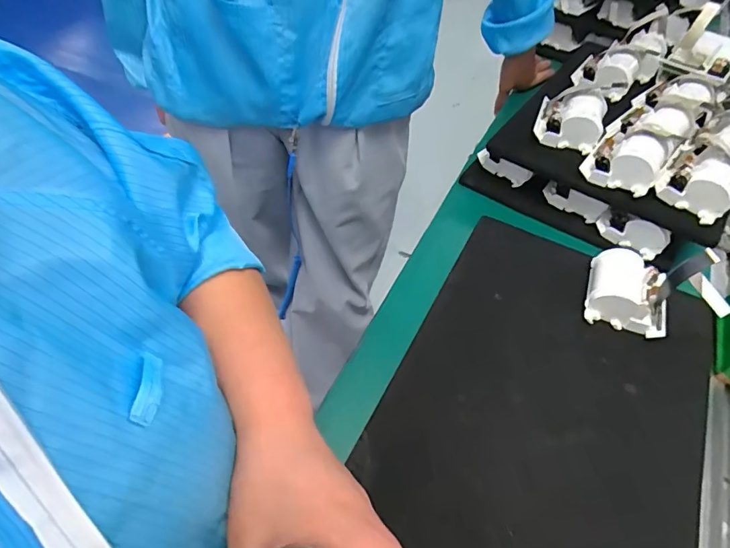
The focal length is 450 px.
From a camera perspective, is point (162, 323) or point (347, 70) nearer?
point (162, 323)

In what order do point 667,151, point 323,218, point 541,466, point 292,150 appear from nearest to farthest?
1. point 541,466
2. point 667,151
3. point 292,150
4. point 323,218

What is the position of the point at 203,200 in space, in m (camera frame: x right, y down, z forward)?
(-0.125, -0.057, 0.348)

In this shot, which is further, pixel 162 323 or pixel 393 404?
pixel 393 404

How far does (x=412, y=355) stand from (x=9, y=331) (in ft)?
0.987

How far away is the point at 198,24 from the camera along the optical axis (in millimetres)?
514

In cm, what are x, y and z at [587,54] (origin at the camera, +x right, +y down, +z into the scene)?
(31.3, -30.8, 63.3)

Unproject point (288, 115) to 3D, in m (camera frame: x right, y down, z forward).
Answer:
(-0.094, -0.195, 0.554)

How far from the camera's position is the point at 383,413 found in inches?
14.84

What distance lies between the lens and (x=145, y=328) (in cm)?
23.1

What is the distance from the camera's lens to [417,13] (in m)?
0.525

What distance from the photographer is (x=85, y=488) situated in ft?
0.612

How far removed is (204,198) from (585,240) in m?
0.414

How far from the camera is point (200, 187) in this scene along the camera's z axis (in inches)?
13.68

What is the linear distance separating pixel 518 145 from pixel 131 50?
0.560 m

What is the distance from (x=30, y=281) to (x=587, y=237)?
20.34 inches

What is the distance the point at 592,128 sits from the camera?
1.620 feet

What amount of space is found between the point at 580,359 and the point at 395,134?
1.316ft

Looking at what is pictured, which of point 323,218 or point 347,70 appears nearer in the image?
point 347,70

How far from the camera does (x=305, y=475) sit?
24.8cm

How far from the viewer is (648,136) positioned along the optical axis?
46.6 cm

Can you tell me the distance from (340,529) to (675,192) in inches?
17.82

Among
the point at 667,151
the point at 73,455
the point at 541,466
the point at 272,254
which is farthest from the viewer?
the point at 272,254
